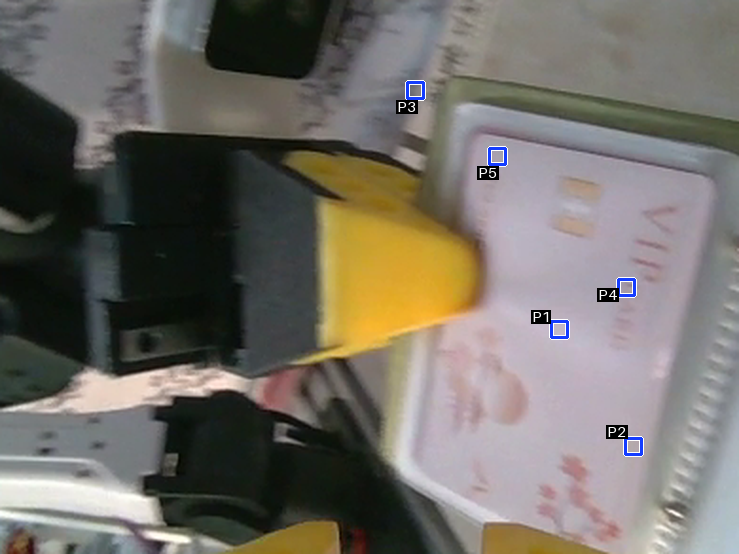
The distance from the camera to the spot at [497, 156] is 16.2 cm.
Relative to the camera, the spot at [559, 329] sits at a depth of 15.7 cm.
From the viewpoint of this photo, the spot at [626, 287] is 14.6 cm away.
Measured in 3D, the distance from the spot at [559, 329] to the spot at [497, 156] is 4.0 cm.
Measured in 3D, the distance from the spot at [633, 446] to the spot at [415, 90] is 46.2 cm.
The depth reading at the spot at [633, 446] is 14.9 cm.
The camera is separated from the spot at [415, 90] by 57.5 cm.
